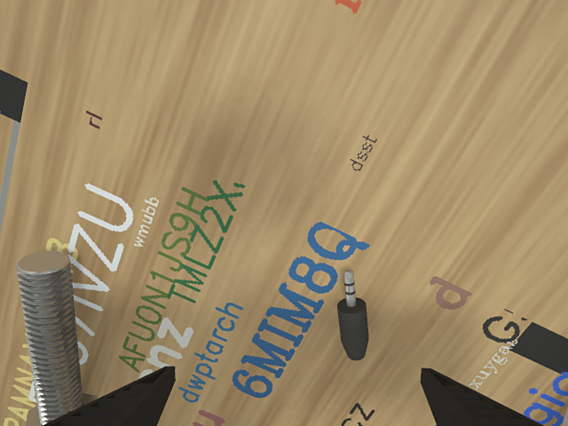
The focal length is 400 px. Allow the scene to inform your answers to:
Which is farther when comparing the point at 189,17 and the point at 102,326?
the point at 102,326

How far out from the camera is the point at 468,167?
4.80 inches

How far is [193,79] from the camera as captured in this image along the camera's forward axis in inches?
4.90

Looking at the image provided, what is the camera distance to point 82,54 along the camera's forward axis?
4.98 inches

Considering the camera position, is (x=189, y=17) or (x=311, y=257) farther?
(x=311, y=257)

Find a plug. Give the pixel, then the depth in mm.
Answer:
(352, 320), 136 mm

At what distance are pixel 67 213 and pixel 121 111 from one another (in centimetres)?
4.5

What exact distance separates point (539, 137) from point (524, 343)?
76mm

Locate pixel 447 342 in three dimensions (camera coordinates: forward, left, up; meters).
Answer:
(0.146, -0.062, -0.049)

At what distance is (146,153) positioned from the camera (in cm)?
13.5

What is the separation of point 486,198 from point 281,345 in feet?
0.30

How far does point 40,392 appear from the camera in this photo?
156mm

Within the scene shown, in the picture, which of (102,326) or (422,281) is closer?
(422,281)

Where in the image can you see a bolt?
(51,335)

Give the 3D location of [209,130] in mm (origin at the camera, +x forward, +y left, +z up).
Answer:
(129, 24, 27)

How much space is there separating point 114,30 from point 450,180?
0.11 meters

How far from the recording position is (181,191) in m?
0.14

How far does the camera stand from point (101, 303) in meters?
0.16

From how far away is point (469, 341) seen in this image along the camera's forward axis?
14.4 centimetres
